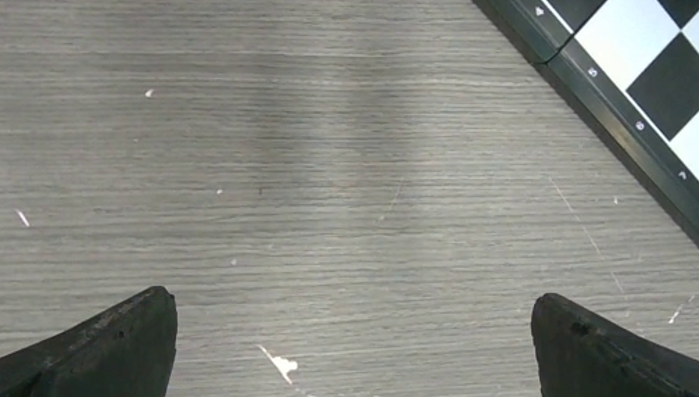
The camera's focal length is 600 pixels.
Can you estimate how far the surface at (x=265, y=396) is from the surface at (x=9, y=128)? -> 15.1 cm
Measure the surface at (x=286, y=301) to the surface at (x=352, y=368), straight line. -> 4.5 cm
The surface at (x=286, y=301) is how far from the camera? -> 25.7 cm
